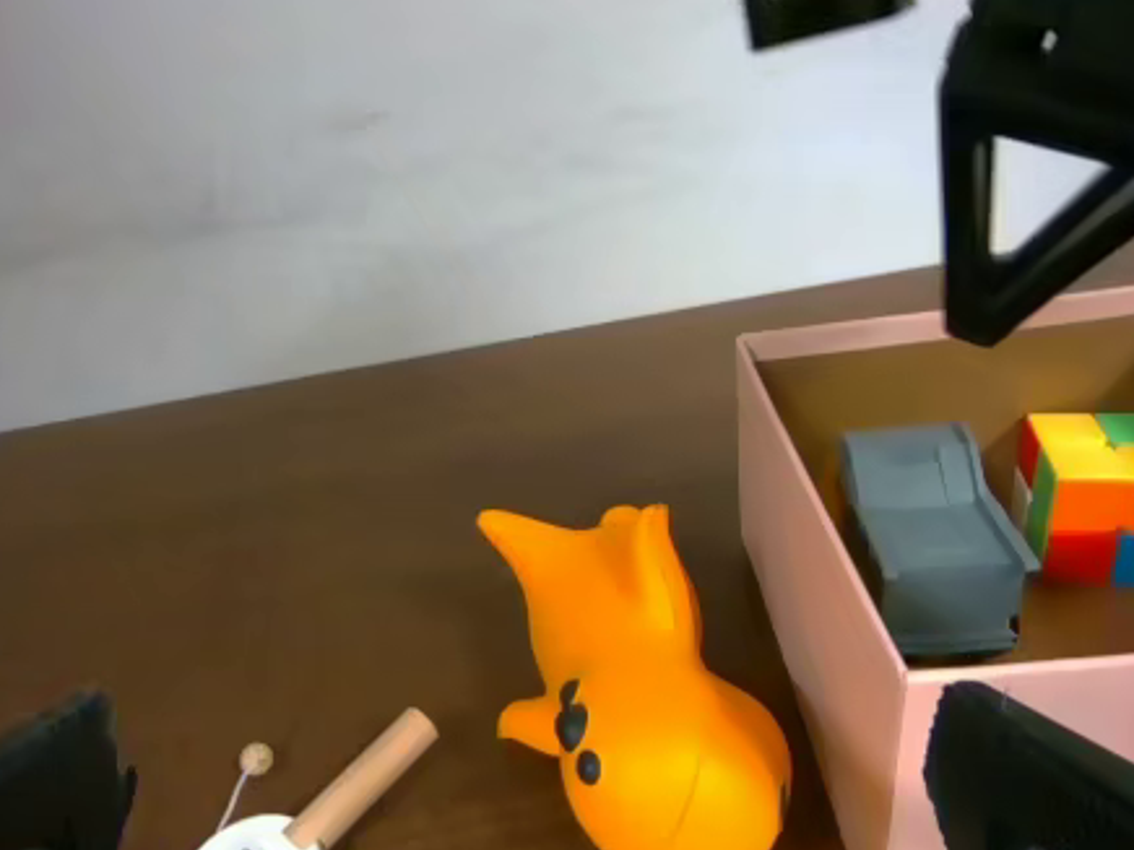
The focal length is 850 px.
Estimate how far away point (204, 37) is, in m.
0.517
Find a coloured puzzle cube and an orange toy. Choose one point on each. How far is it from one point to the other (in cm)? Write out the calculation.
Coloured puzzle cube: at (1114, 482), depth ~ 30.6 cm
Orange toy: at (664, 742), depth ~ 22.3 cm
Difference across the image ~ 18.9 cm
Depth difference = 30.6 - 22.3 = 8.3 cm
Distance = sqrt(difference across the image**2 + depth difference**2) = sqrt(18.9**2 + 8.3**2) = 20.6 cm
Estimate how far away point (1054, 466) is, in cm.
31.6
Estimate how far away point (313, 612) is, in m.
0.387
